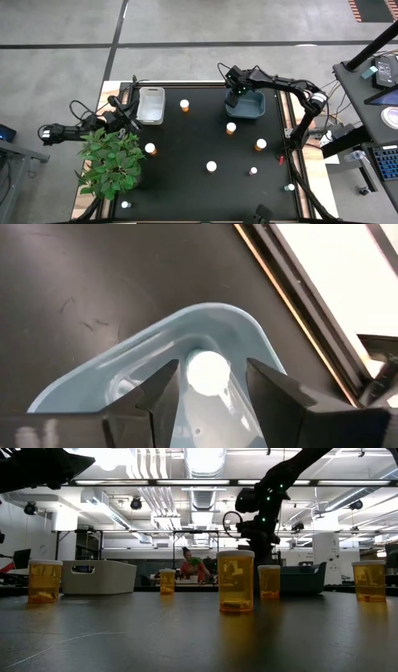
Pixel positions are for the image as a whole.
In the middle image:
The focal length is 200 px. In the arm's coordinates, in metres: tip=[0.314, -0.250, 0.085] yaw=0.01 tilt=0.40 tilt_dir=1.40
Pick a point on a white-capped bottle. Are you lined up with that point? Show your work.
White-capped bottle: pixel (207, 371)
Going straight down, the gripper lands at: (210, 364)
Gap right in the image ≈ -0.002 m
Gap up in the image ≈ -0.004 m
Image right, in the arm's axes = (cos(yaw), sin(yaw)) = (cos(0.01), sin(0.01)) = (1.000, 0.010)
Image up, in the arm's axes = (-sin(yaw), cos(yaw)) = (-0.010, 1.000)
Move = gap right * image right + gap up * image up = -0.002 * (1.000, 0.010) + (-0.004) * (-0.010, 1.000) = (-0.002, -0.004) m
Target = tip + move = (0.314, -0.250) + (-0.002, -0.004) = (0.312, -0.254) m
Length of the move = sqrt((-0.002)^2 + (-0.004)^2) = 0.004 m
Lined up (within 0.02 m)? 0.004 < 0.02, so yes
